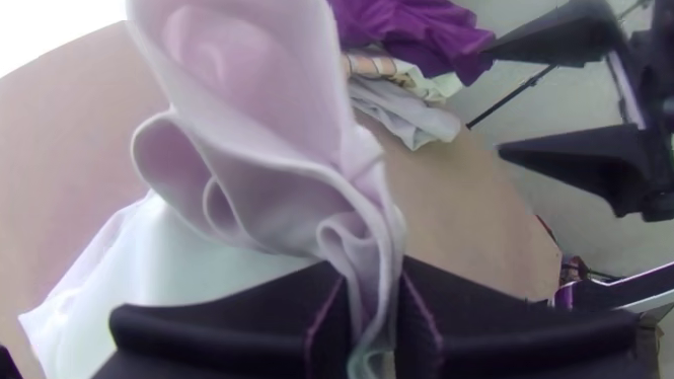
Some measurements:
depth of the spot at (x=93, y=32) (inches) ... 11.4
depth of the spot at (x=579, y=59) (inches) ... 7.4
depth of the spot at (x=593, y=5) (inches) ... 6.2
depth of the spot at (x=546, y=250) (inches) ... 23.2
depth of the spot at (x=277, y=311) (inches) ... 2.2
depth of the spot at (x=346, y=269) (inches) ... 3.6
